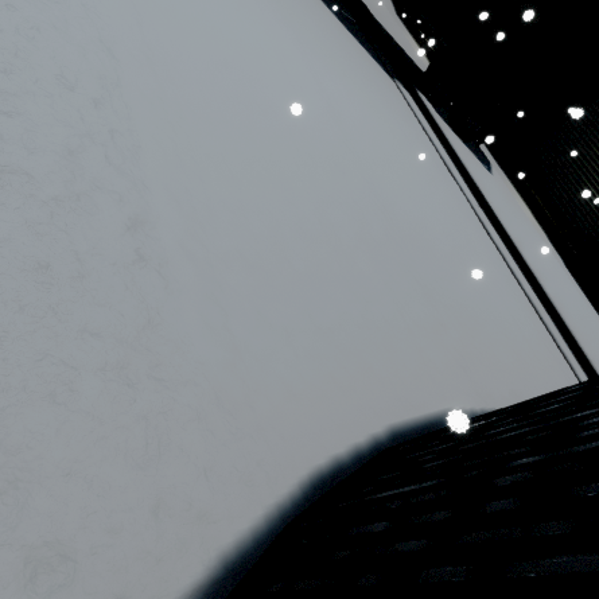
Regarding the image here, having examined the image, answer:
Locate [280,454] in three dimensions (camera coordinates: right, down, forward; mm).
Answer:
(-155, 1158, 3253)

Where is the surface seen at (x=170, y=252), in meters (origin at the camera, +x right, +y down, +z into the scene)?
(-1.08, -0.39, 3.47)

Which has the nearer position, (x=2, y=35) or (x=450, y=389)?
(x=2, y=35)

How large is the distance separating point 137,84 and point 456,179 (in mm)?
8361

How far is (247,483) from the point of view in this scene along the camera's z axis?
9.35 ft

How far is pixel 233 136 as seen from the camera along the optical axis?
5.05 m

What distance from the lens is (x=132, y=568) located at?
2.12 meters

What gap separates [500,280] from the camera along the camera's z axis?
29.6 feet

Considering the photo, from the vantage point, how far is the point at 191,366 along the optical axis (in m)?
3.02

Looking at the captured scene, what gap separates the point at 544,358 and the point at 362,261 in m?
4.77

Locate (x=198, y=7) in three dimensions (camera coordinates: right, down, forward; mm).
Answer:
(-1524, -4370, 6218)

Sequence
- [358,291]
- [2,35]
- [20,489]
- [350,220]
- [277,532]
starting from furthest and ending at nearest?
1. [350,220]
2. [358,291]
3. [2,35]
4. [277,532]
5. [20,489]

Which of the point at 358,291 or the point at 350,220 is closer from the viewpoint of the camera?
the point at 358,291

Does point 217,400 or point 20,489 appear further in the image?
point 217,400

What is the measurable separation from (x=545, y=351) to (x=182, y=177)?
7588 mm

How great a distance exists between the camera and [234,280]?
12.6 feet

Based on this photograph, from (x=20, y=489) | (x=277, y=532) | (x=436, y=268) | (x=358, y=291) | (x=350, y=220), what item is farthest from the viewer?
(x=436, y=268)

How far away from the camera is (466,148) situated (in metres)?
12.2

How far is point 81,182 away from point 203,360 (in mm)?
1635

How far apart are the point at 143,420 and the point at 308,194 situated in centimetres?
384

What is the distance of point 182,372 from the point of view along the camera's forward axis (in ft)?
9.54

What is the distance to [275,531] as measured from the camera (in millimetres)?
2821

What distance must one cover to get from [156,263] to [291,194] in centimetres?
245
